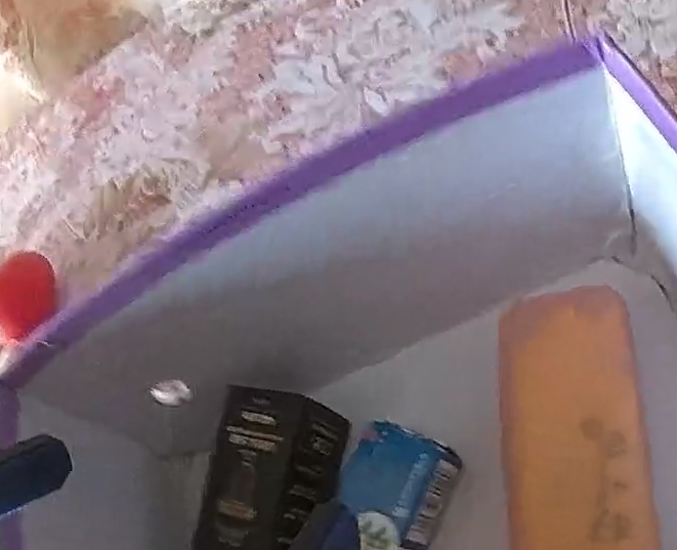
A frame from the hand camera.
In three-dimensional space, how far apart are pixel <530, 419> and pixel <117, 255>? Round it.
31 centimeters
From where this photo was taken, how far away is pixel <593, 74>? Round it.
16 centimeters
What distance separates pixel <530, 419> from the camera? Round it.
19 centimeters
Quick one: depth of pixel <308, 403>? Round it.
23 centimeters
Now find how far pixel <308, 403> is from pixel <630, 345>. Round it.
12 centimeters
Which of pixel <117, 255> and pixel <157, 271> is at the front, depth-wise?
pixel <157, 271>
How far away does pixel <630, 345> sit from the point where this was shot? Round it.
19 centimeters
